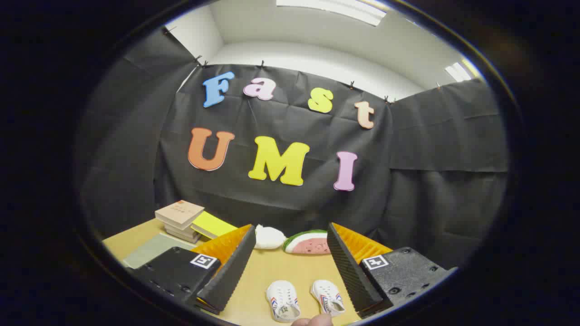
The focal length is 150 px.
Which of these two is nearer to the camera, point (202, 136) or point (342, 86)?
point (202, 136)

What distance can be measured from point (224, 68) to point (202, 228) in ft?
4.613

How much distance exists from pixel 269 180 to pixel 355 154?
2.121 ft

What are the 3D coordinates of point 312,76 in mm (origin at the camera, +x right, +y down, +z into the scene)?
(155, -884, 1018)

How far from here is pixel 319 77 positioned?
1.029 m

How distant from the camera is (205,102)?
0.861 m

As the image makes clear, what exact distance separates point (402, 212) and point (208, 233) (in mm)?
1199

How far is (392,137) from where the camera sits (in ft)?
3.545

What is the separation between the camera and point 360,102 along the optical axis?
108.5 centimetres

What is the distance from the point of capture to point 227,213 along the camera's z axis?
2.636 ft

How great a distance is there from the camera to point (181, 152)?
0.786 metres

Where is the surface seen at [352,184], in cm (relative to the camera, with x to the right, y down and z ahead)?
(41.6, 14.3, 97.8)

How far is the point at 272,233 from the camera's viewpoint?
0.610 metres

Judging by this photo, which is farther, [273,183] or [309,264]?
[273,183]

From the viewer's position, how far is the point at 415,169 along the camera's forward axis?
0.783 meters

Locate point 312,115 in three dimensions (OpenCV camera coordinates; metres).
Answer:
(0.130, -0.422, 0.985)

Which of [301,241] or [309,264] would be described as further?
[301,241]

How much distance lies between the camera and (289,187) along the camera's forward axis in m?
0.898

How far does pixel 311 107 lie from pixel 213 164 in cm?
82.3

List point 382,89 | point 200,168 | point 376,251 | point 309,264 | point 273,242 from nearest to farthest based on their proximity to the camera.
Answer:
point 376,251, point 309,264, point 273,242, point 200,168, point 382,89

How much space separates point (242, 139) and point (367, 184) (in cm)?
96.5

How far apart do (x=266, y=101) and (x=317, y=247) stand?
3.543 feet

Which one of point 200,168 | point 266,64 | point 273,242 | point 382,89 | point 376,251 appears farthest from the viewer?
point 382,89
